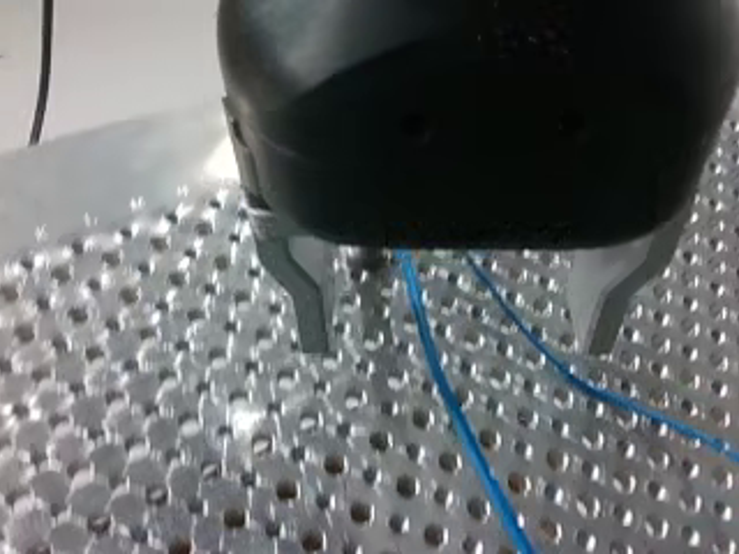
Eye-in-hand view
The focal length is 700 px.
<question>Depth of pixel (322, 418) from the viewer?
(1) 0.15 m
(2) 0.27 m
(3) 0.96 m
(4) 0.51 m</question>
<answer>2</answer>
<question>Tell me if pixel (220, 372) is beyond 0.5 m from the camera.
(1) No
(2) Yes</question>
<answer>1</answer>
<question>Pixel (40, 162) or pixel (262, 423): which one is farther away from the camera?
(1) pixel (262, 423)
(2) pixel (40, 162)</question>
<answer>2</answer>
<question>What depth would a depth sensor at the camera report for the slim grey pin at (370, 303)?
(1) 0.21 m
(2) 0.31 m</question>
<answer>2</answer>
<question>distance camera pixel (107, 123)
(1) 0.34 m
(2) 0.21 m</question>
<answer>1</answer>
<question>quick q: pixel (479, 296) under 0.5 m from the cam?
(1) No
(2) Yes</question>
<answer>2</answer>
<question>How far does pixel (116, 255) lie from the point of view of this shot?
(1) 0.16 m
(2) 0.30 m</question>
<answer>2</answer>
